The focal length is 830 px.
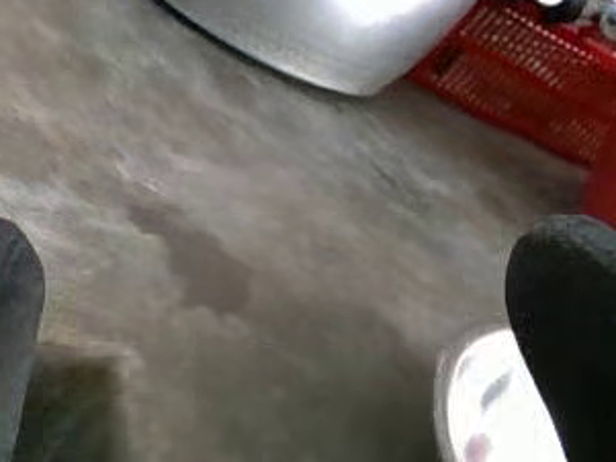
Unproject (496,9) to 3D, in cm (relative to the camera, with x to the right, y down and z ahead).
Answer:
(11.4, -13.7, 52.0)

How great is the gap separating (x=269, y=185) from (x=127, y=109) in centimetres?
5.8

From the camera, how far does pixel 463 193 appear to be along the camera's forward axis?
0.430 meters

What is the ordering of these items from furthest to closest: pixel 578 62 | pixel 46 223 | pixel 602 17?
1. pixel 578 62
2. pixel 602 17
3. pixel 46 223

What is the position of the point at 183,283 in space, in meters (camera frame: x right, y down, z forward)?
(-0.033, 0.014, 0.220)

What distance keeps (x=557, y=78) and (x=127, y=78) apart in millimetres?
363

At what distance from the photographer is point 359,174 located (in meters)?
0.364

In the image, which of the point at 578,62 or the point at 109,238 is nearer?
the point at 109,238

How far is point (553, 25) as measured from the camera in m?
0.532

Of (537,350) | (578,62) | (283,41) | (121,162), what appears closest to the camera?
(537,350)

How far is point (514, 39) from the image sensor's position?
54.7 centimetres

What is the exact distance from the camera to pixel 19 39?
276 mm

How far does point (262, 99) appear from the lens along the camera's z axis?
371 millimetres

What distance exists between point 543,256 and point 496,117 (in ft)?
1.700

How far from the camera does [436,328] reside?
11.43 inches

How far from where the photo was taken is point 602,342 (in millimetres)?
87

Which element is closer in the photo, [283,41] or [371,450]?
[371,450]

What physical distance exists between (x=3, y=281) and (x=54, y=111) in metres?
0.181

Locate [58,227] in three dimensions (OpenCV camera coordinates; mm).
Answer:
(-64, -1, 206)

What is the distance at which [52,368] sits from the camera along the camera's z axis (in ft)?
0.580

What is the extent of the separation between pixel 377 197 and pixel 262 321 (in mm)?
140

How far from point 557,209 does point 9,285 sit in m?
0.460

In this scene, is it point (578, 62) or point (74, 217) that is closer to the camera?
point (74, 217)
